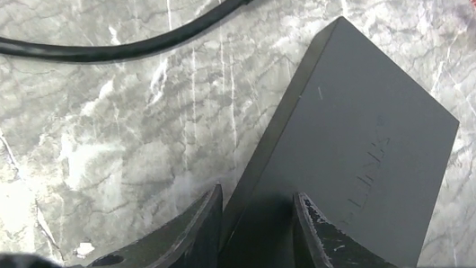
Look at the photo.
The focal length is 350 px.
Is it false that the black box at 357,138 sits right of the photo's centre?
no

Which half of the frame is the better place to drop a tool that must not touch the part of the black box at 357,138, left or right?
left

